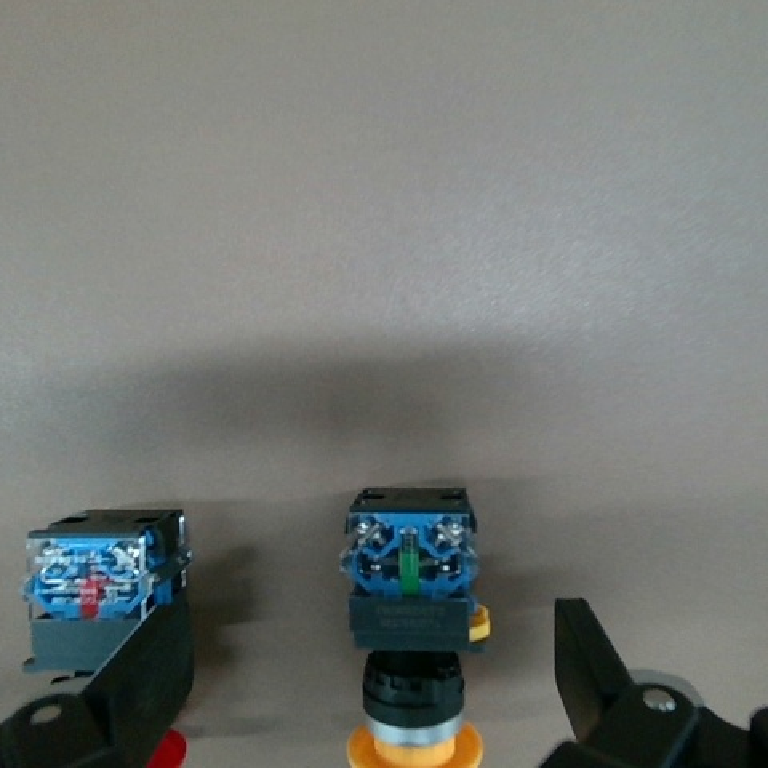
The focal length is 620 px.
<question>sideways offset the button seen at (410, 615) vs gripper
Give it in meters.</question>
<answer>0.010 right</answer>
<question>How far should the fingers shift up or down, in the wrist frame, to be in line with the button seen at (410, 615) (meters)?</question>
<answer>0.005 down</answer>
